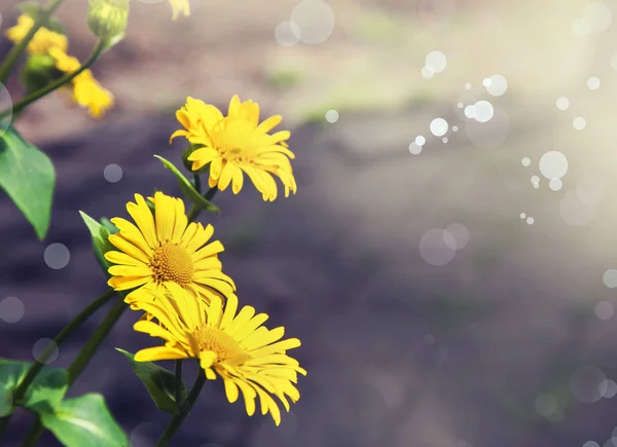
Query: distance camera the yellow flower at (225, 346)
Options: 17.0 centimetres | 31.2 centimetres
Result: 31.2 centimetres
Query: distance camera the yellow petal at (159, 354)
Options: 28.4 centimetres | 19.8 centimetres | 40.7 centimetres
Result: 28.4 centimetres
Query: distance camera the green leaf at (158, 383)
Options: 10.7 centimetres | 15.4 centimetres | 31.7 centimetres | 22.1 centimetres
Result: 31.7 centimetres
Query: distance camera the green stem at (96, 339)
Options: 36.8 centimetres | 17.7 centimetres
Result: 36.8 centimetres
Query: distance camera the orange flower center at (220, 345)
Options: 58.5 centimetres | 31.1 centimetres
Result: 31.1 centimetres
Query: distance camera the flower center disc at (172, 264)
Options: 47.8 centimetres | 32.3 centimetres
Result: 32.3 centimetres
